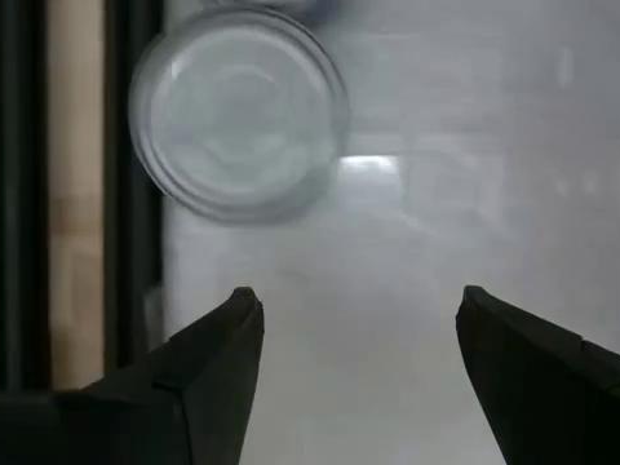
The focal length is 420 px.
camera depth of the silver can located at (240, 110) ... 0.193 meters
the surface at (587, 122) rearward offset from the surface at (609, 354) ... 0.129 meters
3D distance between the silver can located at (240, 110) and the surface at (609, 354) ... 0.168 meters
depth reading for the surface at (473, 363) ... 0.094 meters
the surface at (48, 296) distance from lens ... 0.201 meters
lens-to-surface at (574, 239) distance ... 0.198 meters
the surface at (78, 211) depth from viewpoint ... 0.200 meters
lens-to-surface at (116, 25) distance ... 0.194 meters
